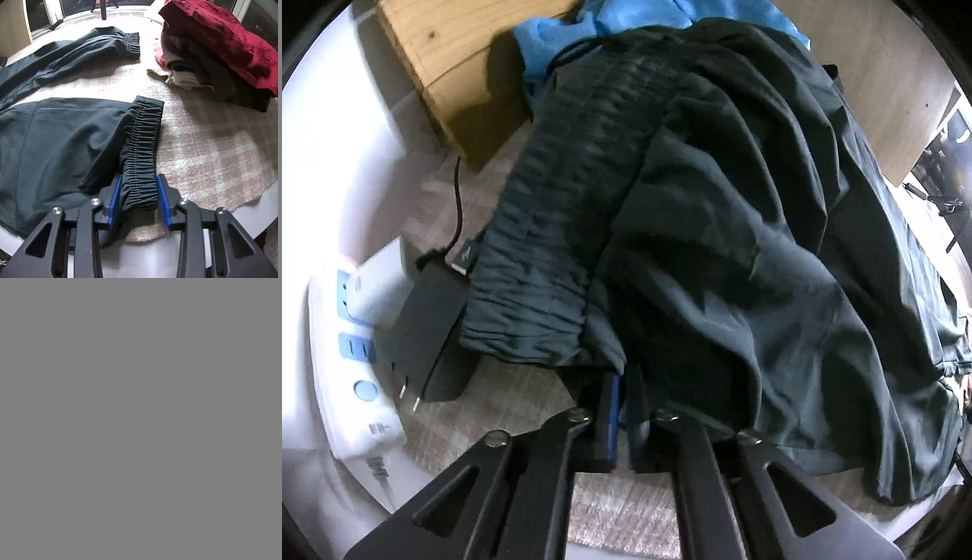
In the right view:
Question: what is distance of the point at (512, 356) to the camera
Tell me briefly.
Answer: I'd say 91 mm.

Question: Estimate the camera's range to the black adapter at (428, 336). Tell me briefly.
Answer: Maybe 94 mm.

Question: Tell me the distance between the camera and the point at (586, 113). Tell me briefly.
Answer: I'd estimate 82 mm.

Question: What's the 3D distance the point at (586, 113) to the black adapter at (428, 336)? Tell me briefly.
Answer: About 114 mm.

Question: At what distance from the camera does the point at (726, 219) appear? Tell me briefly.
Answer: The depth is 89 mm.

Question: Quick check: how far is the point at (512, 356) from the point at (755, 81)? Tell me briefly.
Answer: Around 163 mm.

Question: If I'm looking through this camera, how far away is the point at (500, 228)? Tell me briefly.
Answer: Its depth is about 87 mm.

